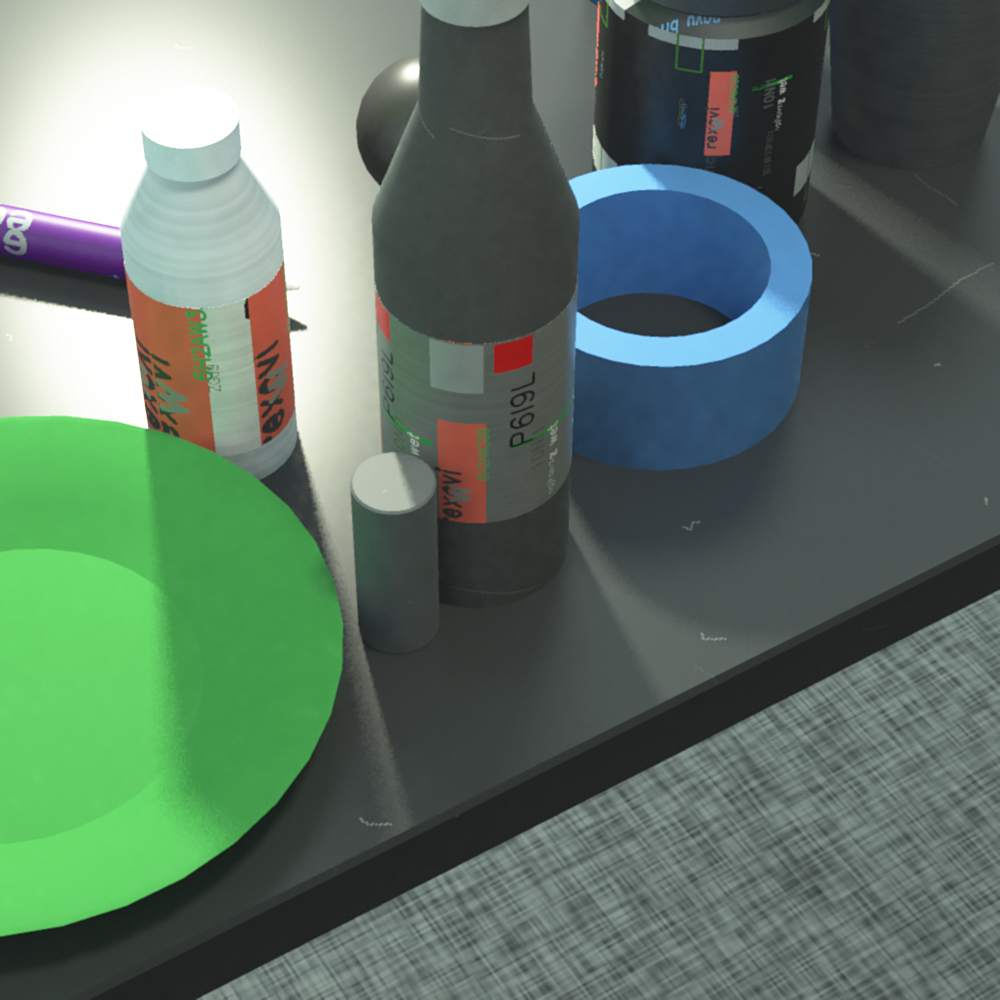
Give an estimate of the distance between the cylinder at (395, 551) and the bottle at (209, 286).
0.102 m
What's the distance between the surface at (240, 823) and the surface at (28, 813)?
0.069 m
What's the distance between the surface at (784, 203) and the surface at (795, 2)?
0.085 m
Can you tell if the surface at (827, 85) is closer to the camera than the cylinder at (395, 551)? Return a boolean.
False
